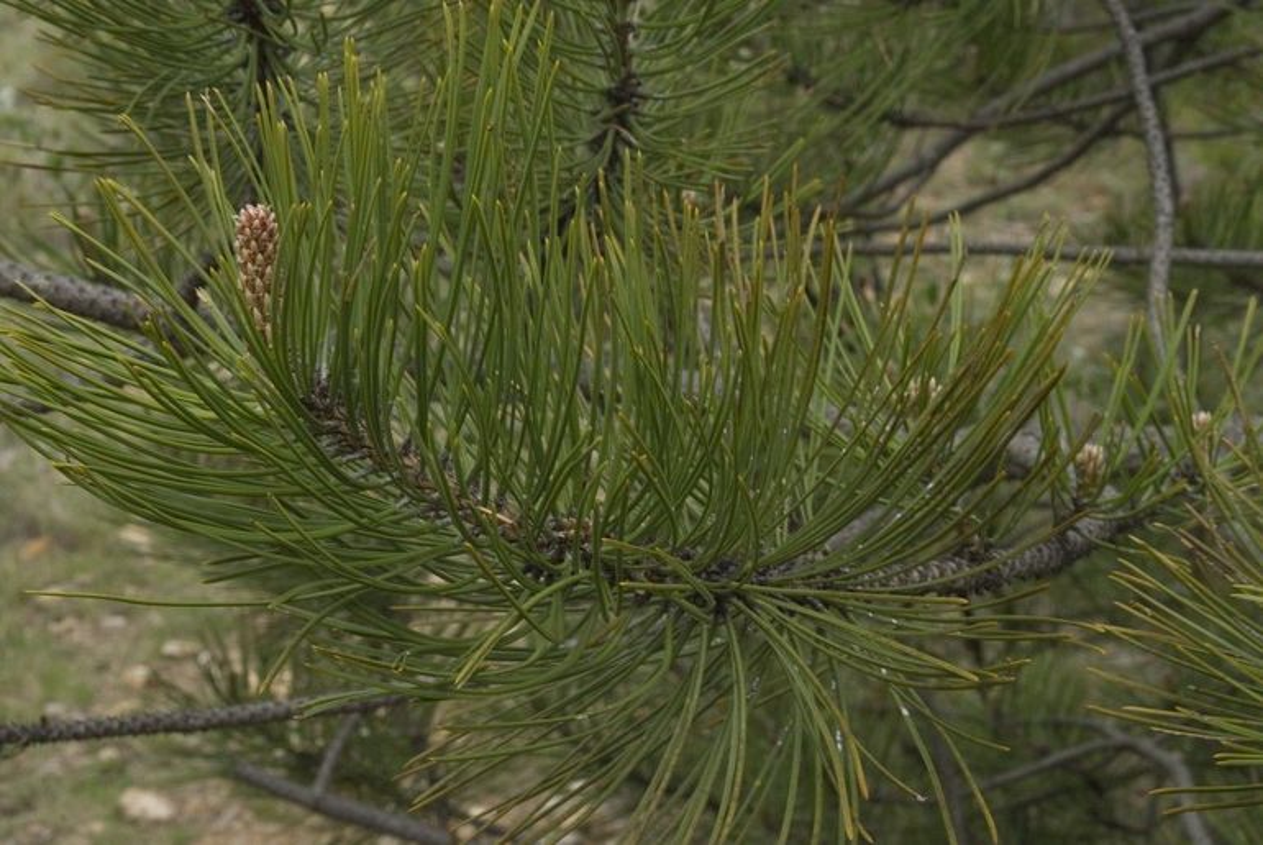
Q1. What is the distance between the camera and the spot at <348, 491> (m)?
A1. Roughly 0.547 m.

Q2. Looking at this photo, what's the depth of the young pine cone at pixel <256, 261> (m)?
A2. Roughly 0.525 m.

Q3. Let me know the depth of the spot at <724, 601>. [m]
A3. Roughly 0.567 m.

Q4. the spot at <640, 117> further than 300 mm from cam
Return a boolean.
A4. True

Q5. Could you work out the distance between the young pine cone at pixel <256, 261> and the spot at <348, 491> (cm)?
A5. Roughly 6.1 cm.

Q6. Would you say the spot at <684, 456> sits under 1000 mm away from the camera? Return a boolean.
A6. True

